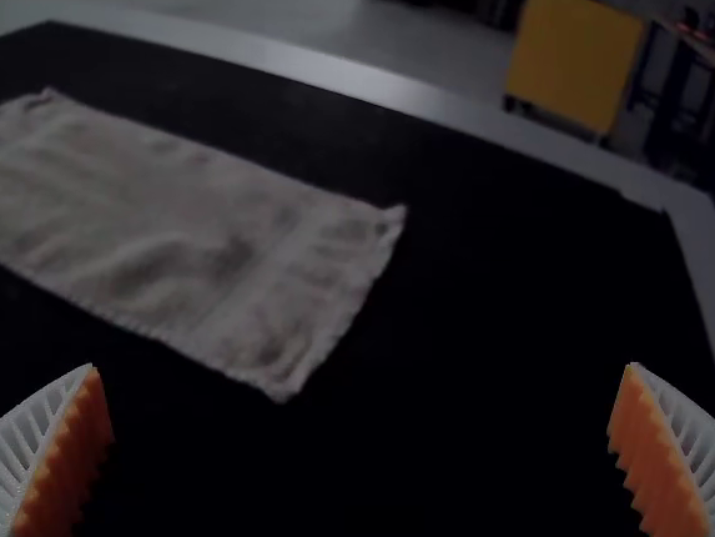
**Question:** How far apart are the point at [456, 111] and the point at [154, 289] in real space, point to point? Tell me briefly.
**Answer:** The estimated distance from the point at [154, 289] to the point at [456, 111] is 69.8 centimeters.

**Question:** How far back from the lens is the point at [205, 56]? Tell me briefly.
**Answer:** The range from the camera to the point at [205, 56] is 95.3 centimeters.

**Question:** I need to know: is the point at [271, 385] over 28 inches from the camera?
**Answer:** no

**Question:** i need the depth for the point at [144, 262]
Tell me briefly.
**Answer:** The point at [144, 262] appears at a camera distance of 46.8 centimeters.

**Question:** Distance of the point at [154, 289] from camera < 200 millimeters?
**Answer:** no

